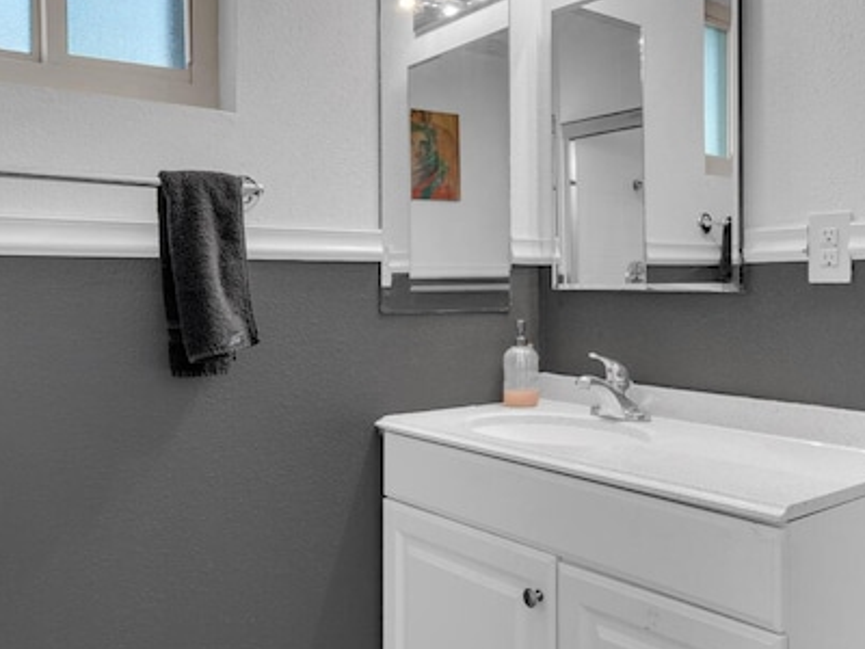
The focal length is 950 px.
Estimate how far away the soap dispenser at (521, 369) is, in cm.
217.4
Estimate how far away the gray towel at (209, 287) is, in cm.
163.0
